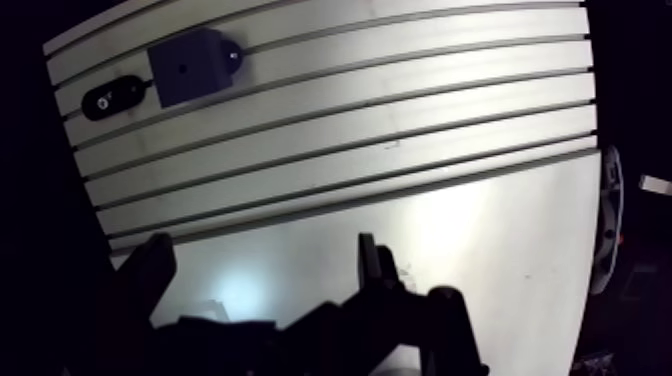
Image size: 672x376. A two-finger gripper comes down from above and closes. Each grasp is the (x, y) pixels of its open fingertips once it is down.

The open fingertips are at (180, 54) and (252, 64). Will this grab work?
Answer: No

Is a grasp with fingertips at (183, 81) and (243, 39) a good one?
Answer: No

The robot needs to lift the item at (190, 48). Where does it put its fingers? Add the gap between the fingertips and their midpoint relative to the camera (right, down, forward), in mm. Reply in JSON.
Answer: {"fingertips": [[190, 29], [208, 100]], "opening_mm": 90, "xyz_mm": [-156, -157, 412]}

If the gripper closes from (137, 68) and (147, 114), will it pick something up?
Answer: No

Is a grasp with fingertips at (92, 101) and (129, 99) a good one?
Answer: Yes

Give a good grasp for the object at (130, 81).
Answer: [[102, 77], [110, 125]]

